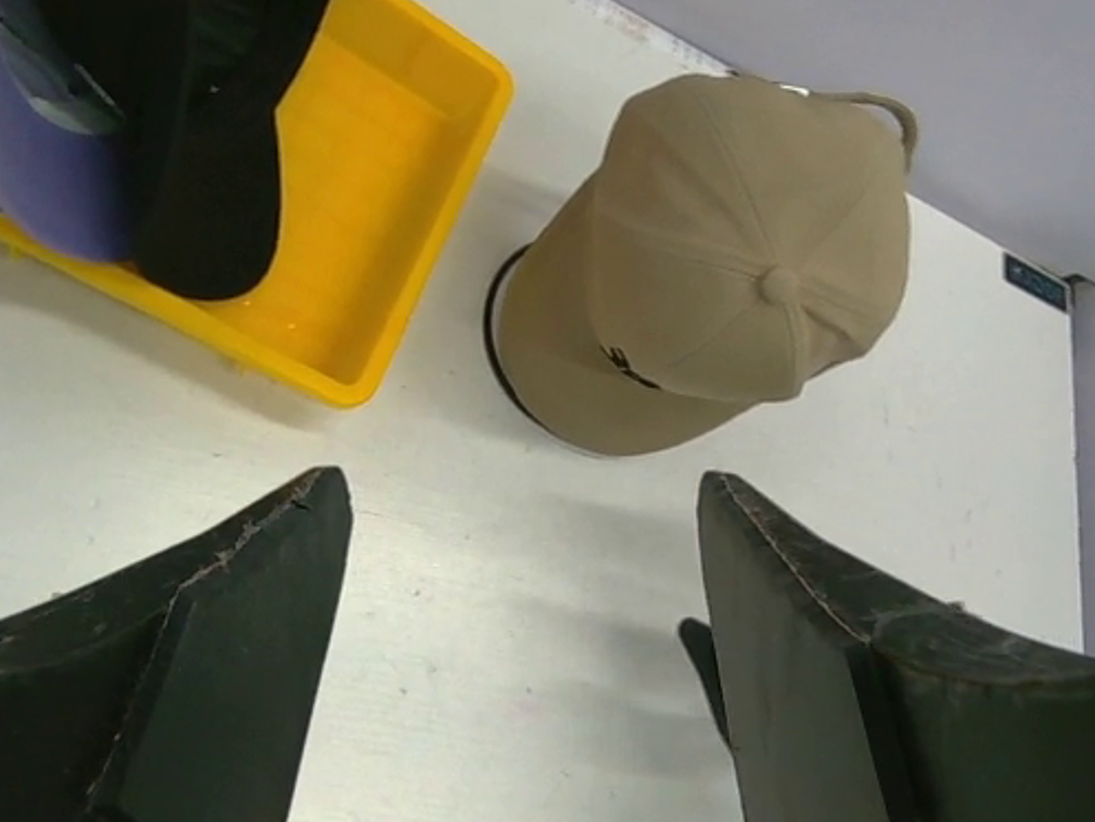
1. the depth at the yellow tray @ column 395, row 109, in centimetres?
Roughly 56.5 cm.
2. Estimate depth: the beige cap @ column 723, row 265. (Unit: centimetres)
Roughly 39.3 cm.
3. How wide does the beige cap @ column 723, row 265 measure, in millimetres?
Roughly 214 mm.
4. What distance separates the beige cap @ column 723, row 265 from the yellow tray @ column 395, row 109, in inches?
Roughly 11.0 in.
